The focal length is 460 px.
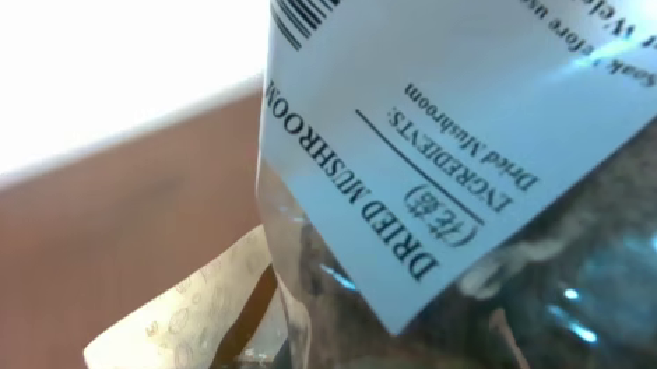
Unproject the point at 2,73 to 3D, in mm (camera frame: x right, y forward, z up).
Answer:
(-327, 468, 112)

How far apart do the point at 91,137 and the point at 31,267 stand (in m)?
0.17

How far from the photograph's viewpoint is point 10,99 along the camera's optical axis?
50.4cm

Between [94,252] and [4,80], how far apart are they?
0.20 metres

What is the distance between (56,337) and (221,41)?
14.50 inches

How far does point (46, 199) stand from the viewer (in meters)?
0.59

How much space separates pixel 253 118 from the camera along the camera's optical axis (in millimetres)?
545

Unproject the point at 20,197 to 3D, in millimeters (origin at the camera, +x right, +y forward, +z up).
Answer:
(-396, 609, -16)

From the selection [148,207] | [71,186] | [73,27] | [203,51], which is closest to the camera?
[73,27]

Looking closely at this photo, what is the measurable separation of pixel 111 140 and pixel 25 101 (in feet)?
0.35

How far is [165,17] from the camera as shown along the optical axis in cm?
44.1

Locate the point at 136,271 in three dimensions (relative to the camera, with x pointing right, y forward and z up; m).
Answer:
(-0.210, 0.519, -0.095)

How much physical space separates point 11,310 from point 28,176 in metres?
0.17

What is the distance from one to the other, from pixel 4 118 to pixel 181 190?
21.1 centimetres

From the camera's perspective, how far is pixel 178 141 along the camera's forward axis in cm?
56.5

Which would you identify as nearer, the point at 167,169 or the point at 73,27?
the point at 73,27

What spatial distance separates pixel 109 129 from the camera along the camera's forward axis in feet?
1.93

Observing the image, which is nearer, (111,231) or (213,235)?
(213,235)

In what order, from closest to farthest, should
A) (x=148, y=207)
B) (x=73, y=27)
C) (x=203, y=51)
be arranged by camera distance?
(x=73, y=27) < (x=203, y=51) < (x=148, y=207)

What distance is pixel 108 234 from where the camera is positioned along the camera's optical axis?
0.55 meters

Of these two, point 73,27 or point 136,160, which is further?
point 136,160

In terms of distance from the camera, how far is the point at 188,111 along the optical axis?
57.7 cm

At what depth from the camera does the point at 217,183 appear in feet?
1.73
